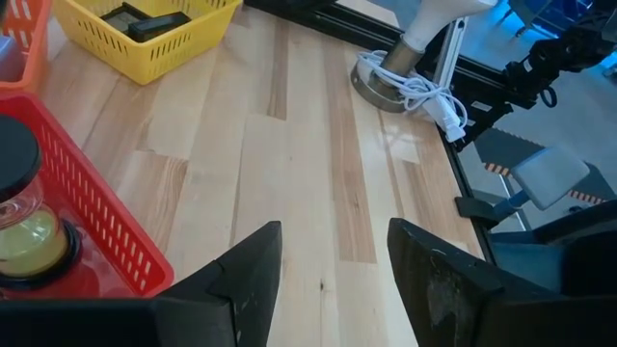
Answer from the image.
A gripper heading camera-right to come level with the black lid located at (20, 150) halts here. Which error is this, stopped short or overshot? Overshot
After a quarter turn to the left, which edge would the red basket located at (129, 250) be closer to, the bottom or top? Bottom
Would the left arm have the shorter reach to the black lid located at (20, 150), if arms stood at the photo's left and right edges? Yes
